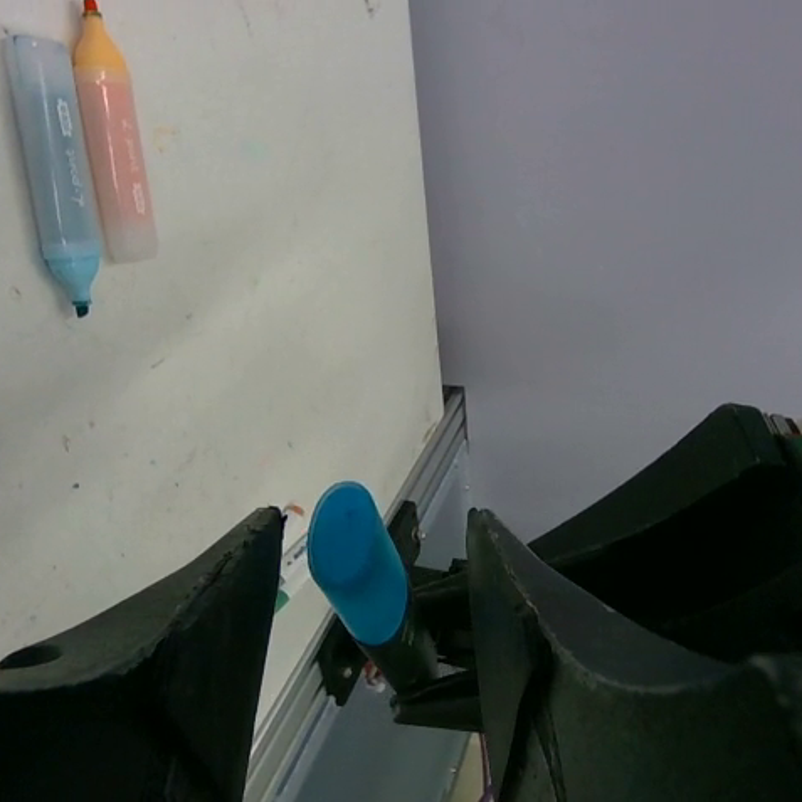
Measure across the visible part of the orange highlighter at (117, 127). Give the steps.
Real size ≈ 2.4 cm
Opposite edges: (84, 133), (139, 124)
Size in the image = √((139 − 84)² + (133 − 124)²) = 56 px
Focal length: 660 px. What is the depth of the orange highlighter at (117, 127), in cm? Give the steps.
Distance from the camera = focal length × real size ÷ size in the image = 660 × 2.4 ÷ 56 = 28.3 cm
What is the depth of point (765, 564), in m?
0.166
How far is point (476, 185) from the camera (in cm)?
67.5
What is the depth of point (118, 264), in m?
0.295
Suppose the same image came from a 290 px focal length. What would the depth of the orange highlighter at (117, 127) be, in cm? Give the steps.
Distance from the camera = focal length × real size ÷ size in the image = 290 × 2.4 ÷ 56 = 12.4 cm
